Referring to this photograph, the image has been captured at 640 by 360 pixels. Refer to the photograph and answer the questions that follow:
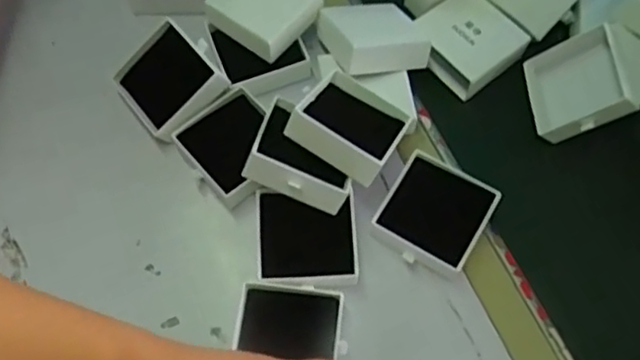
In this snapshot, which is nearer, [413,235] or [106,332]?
[106,332]

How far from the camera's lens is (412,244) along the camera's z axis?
0.554 m

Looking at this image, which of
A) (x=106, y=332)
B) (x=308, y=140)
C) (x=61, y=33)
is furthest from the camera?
(x=61, y=33)

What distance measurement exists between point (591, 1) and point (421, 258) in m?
0.351

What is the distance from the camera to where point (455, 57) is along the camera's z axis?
63.8 centimetres

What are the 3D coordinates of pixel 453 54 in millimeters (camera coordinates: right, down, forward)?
(140, -132, 640)

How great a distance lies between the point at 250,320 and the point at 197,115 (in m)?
0.209

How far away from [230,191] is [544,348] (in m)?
0.320

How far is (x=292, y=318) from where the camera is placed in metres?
0.551

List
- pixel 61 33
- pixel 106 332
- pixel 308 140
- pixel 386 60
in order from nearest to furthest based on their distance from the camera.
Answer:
1. pixel 106 332
2. pixel 308 140
3. pixel 386 60
4. pixel 61 33

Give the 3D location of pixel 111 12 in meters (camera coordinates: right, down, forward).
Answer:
(-0.235, -0.188, 0.684)

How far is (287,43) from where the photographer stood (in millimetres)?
631

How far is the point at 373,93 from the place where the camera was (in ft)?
1.935

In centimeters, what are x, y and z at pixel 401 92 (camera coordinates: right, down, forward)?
(8.1, -8.7, 60.9)

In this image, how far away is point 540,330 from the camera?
1.814 ft

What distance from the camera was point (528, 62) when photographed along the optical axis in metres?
0.652

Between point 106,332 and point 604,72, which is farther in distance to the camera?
point 604,72

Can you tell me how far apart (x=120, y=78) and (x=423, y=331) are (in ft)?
1.310

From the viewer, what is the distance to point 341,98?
586 mm

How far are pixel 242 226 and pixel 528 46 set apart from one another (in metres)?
0.360

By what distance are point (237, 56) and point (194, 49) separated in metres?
0.081

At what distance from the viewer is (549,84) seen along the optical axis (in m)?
0.651

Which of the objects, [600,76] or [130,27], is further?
[130,27]
